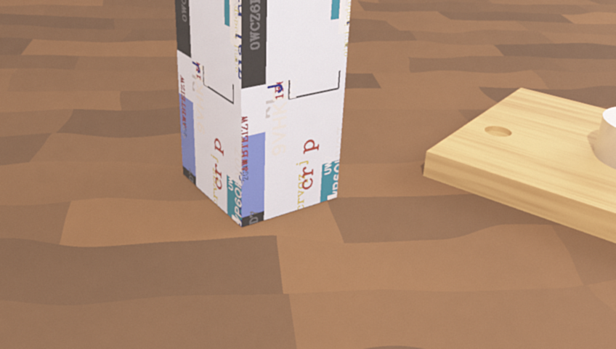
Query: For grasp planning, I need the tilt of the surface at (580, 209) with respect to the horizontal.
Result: approximately 90°
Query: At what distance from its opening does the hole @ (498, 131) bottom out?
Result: approximately 0.3cm
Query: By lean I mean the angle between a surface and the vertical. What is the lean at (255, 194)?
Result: approximately 0°
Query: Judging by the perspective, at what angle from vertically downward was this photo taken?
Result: approximately 63°
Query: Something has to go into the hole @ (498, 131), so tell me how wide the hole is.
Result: approximately 1.5cm
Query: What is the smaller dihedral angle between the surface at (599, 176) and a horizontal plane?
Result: approximately 0°
